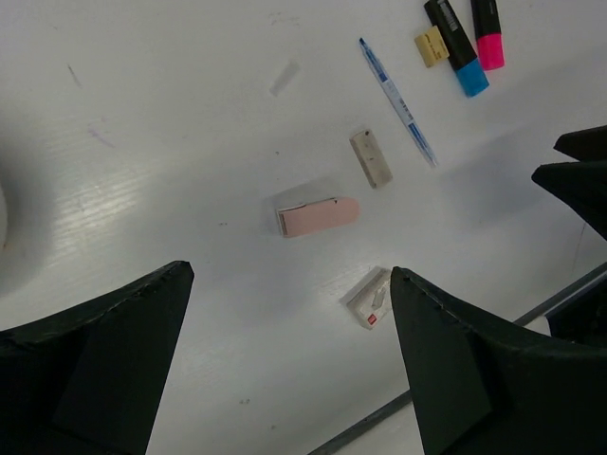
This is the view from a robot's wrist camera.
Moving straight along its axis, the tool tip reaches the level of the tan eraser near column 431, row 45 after 288 millimetres.
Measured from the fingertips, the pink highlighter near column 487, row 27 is 381 millimetres away.
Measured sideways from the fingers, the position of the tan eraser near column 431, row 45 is 128 millimetres to the right.
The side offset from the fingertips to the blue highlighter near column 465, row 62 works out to 167 millimetres to the right.
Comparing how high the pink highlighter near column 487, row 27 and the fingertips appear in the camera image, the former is higher.
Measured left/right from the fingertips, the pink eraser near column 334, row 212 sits 30 millimetres to the right.
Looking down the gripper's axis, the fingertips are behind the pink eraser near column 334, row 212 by 126 millimetres.
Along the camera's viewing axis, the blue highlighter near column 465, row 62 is 374 millimetres out.
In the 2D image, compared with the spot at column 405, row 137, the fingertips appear lower.
